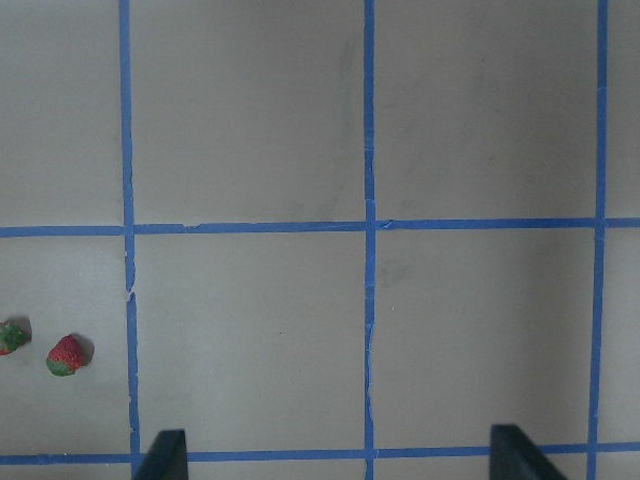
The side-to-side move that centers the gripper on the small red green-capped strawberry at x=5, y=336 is 12 inches left.
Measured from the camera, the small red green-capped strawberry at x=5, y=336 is 19 inches away.
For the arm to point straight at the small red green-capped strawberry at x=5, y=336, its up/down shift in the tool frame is 2 inches down.
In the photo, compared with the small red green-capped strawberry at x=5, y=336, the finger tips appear lower.
